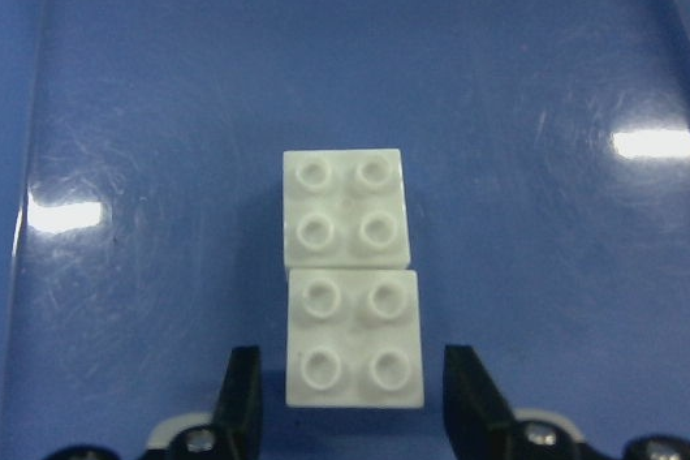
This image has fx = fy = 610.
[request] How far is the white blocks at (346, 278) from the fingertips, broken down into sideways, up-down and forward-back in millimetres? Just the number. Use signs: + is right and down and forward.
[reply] (-2, -30, -5)
